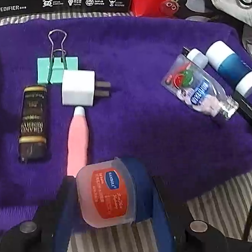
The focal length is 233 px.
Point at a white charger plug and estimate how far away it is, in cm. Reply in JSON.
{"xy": [78, 87], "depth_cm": 19.7}
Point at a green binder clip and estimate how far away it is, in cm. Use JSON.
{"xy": [55, 67], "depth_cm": 22.2}
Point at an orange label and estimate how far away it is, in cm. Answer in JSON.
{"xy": [109, 194], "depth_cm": 10.4}
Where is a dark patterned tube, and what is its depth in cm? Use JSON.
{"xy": [33, 121], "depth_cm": 19.0}
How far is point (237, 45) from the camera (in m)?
0.284
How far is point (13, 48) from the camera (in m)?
0.232
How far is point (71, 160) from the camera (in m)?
0.173
